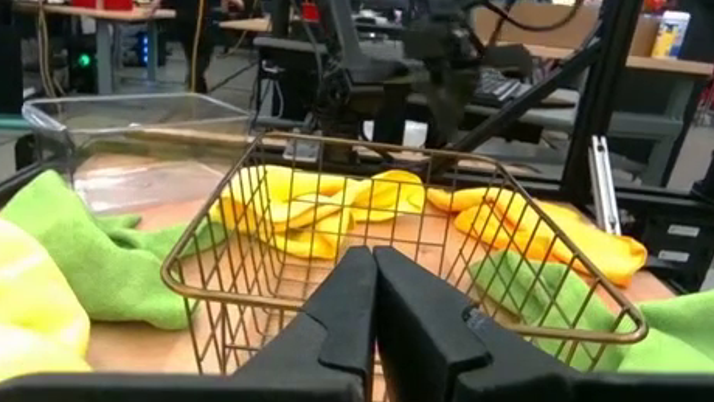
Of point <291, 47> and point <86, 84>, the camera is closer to point <291, 47>.
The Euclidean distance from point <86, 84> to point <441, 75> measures 548 cm.
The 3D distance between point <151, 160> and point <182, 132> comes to 5 cm.
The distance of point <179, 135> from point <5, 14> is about 473 cm.
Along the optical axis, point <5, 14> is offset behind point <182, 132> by 348 cm.
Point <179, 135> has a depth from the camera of 61 cm.
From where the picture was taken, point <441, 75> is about 59 cm away.
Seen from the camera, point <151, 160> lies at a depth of 61 cm.
